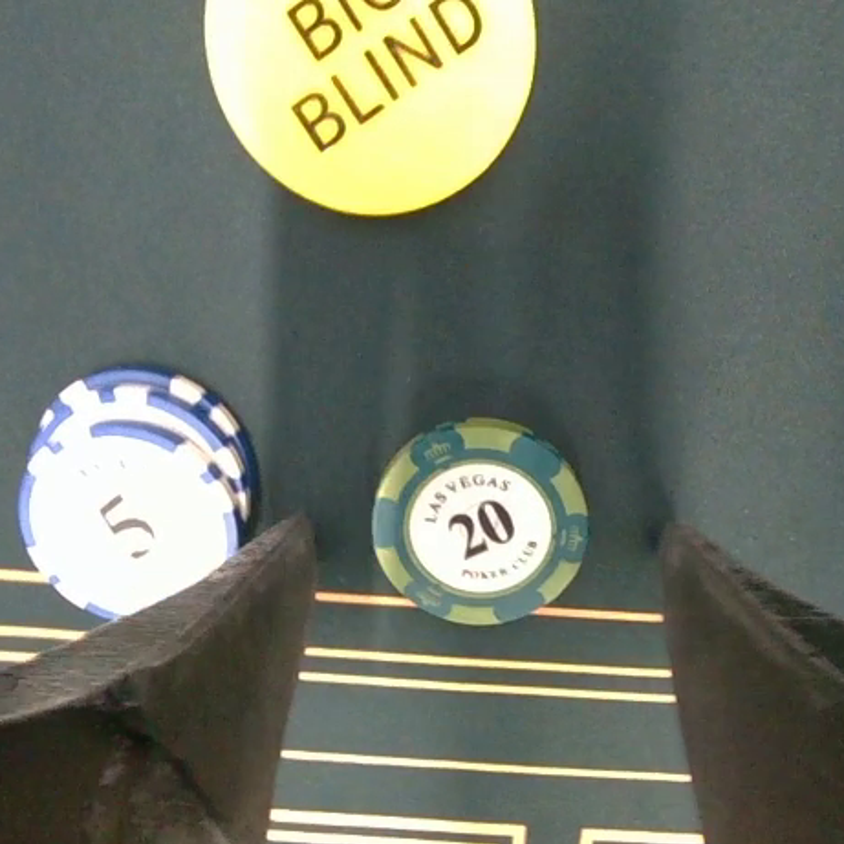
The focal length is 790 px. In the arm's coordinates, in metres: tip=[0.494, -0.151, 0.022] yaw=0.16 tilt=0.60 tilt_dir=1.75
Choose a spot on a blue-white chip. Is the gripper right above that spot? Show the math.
Blue-white chip: at (127, 504)
Spot straight below the gripper: (486, 539)
Offset right in the picture ~ -0.063 m
Offset up in the picture ~ 0.009 m
Picture right, in the arm's axes = (cos(yaw), sin(yaw)) = (cos(0.16), sin(0.16)) = (0.987, 0.159)
Picture up, in the arm's axes = (-sin(yaw), cos(yaw)) = (-0.159, 0.987)
Move = offset right * picture right + offset up * picture up = -0.063 * (0.987, 0.159) + 0.009 * (-0.159, 0.987) = (-0.064, -0.001) m
New position = tip + move = (0.494, -0.151) + (-0.064, -0.001) = (0.430, -0.152) m
Length of the move = sqrt((-0.064)**2 + (-0.001)**2) = 0.064 m
Lined up (within 0.02 m)? 0.064 >= 0.02, so no
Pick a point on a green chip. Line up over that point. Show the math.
Green chip: at (482, 504)
Spot straight below the gripper: (486, 539)
Offset right in the picture ~ -0.001 m
Offset up in the picture ~ 0.008 m
Picture right, in the arm's axes = (cos(yaw), sin(yaw)) = (cos(0.16), sin(0.16)) = (0.987, 0.159)
Picture up, in the arm's axes = (-sin(yaw), cos(yaw)) = (-0.159, 0.987)
Move = offset right * picture right + offset up * picture up = -0.001 * (0.987, 0.159) + 0.008 * (-0.159, 0.987) = (-0.002, 0.008) m
New position = tip + move = (0.494, -0.151) + (-0.002, 0.008) = (0.492, -0.143) m
Length of the move = sqrt((-0.002)**2 + 0.008**2) = 0.008 m
Already lined up (within 0.02 m)? 0.008 < 0.02, so yes
